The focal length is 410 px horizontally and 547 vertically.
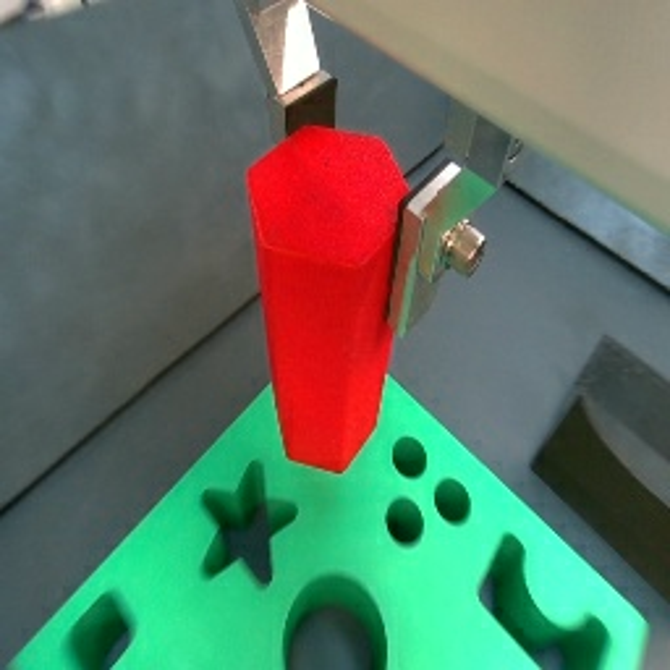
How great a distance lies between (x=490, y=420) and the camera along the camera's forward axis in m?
0.33

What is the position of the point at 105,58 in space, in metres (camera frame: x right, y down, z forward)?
(-0.166, -0.157, 0.304)

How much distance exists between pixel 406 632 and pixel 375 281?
15.5 cm

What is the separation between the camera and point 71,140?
0.29m

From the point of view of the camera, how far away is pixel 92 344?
30.3 centimetres

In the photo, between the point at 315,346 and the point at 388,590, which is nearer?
the point at 315,346

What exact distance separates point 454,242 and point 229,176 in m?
0.29

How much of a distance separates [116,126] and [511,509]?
0.34m

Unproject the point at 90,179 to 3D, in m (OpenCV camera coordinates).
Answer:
(-0.175, -0.088, 0.300)

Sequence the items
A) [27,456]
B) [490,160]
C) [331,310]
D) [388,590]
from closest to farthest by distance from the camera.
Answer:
[490,160] → [331,310] → [388,590] → [27,456]

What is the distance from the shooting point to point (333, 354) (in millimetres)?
139

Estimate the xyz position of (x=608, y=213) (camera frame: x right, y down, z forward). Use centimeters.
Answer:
(30.3, -10.1, 43.7)

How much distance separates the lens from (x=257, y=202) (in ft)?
0.39

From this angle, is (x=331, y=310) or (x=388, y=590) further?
(x=388, y=590)

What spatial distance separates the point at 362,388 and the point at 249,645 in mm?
121

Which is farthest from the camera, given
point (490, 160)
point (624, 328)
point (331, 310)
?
point (624, 328)

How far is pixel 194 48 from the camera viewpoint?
0.34m

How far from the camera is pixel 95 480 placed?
0.29m

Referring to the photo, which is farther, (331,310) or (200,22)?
(200,22)

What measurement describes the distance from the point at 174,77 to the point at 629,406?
418 millimetres

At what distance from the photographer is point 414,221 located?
0.355 ft

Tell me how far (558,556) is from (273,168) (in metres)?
0.22

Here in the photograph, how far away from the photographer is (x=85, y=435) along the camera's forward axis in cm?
30.1
